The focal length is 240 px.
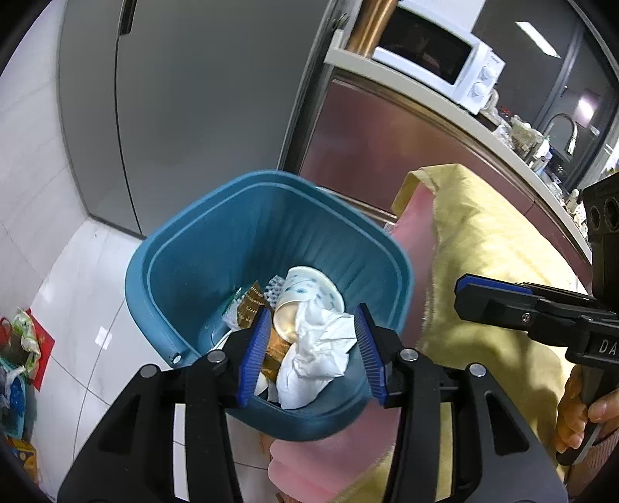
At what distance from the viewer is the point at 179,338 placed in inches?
4.64

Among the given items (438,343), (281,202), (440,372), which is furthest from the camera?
(281,202)

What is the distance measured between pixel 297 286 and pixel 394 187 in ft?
1.586

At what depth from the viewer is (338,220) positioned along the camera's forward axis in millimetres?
242

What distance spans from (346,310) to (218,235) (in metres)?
0.171

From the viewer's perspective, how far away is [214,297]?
0.285 meters

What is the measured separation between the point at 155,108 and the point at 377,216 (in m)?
0.685

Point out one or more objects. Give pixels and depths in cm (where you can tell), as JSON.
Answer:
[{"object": "grey fridge", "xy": [194, 97], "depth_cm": 40.2}, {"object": "blue trash bin", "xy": [186, 267], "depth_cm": 19.9}, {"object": "yellow tablecloth", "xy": [488, 271], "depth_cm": 16.0}, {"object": "microwave", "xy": [437, 58]}, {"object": "crumpled white tissue", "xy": [317, 348]}]

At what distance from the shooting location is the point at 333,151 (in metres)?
0.574

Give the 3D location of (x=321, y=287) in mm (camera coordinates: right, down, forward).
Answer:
(11, 41, 260)

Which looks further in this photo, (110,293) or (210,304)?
(110,293)

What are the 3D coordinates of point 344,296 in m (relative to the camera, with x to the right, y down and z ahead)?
(0.039, 0.057, 0.283)

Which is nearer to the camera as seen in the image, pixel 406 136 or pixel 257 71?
pixel 257 71

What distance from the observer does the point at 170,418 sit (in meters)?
0.057

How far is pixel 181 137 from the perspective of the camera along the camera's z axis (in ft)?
1.576

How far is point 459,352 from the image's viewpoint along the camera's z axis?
124mm

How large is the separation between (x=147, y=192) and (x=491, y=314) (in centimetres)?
85.3

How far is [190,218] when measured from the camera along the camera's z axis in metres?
0.178
